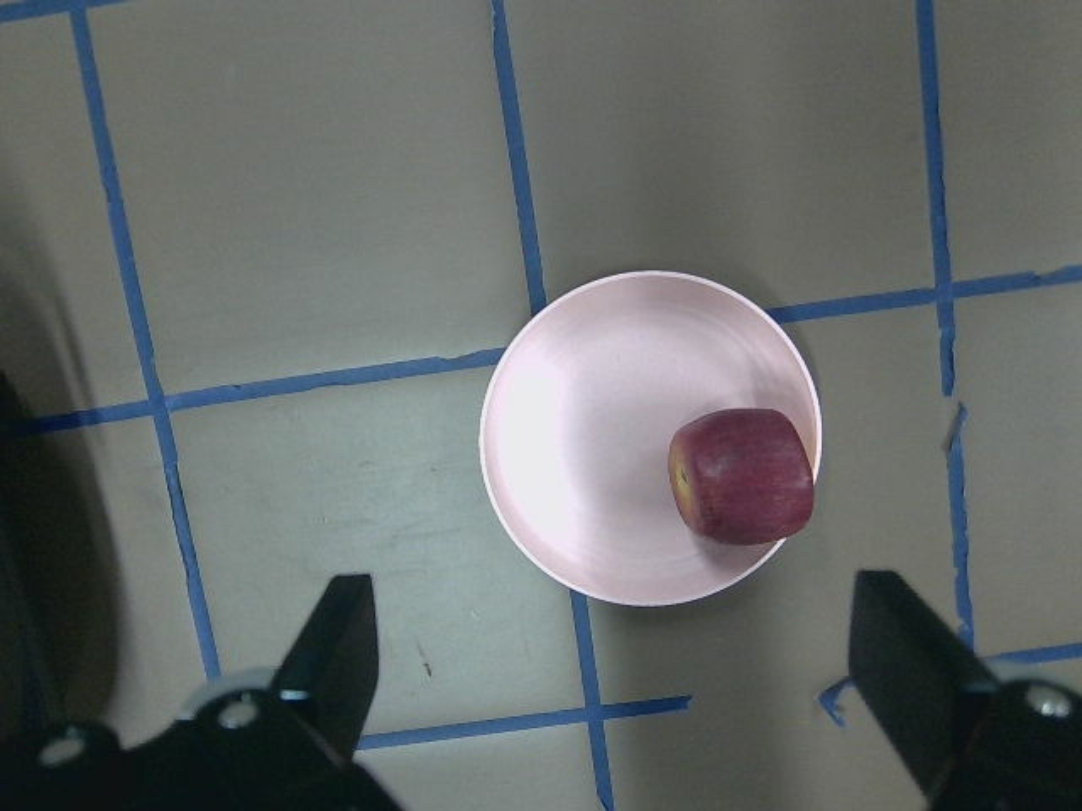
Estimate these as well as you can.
How far away does the plate @ (575, 438) sit from the point where this was shot? Tell me briefly.
Looking through the camera, the plate @ (575, 438) is about 47.9 cm away.
i wonder if the apple @ (741, 477) is wider than 10 cm
Yes or no?
no
From where this photo was taken, how far away is the apple @ (741, 477)? Tell me briefly.
The apple @ (741, 477) sits 40.8 cm from the camera.
